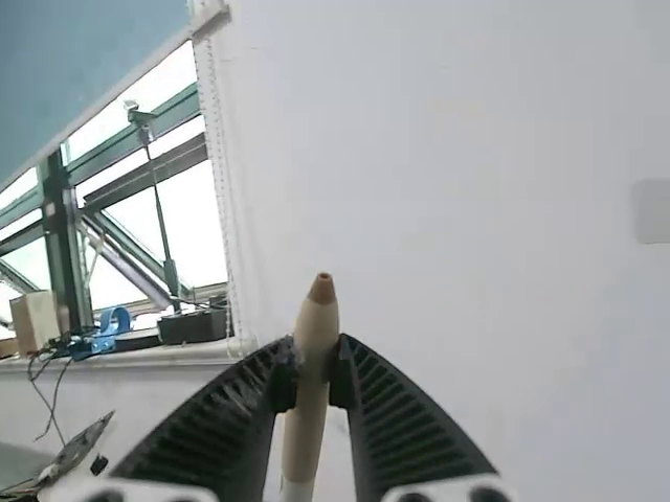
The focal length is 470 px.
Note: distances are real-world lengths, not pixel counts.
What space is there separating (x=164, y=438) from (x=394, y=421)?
43mm

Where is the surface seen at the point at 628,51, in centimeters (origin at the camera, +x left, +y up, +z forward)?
(-26.8, 18.8, 44.4)

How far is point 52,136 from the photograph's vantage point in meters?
1.27

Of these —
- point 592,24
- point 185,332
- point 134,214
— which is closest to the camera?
point 592,24

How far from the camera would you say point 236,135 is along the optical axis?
0.78m

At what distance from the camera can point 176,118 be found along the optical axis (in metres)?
1.12

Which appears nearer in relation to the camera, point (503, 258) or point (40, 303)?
point (503, 258)

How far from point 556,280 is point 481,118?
19.6 cm

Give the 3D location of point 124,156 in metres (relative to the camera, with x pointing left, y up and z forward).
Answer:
(0.604, 0.262, 1.299)

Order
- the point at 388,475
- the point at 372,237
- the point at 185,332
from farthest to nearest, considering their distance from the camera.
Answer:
the point at 185,332
the point at 372,237
the point at 388,475

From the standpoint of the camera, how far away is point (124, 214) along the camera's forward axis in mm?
1345

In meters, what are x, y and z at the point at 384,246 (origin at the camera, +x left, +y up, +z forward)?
(-0.053, 0.007, 0.621)

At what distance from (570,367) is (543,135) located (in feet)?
0.81

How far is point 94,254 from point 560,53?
1.42m

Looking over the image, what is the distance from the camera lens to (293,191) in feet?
2.33

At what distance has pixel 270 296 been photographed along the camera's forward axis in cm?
75.9

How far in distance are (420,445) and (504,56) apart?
516 millimetres

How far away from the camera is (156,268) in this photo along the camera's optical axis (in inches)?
50.07

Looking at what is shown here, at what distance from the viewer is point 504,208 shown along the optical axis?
52.4cm

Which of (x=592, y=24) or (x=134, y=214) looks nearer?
(x=592, y=24)

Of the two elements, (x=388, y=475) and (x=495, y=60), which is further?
(x=495, y=60)

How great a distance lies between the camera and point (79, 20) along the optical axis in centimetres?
112.6

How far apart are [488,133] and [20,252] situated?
187.9 centimetres
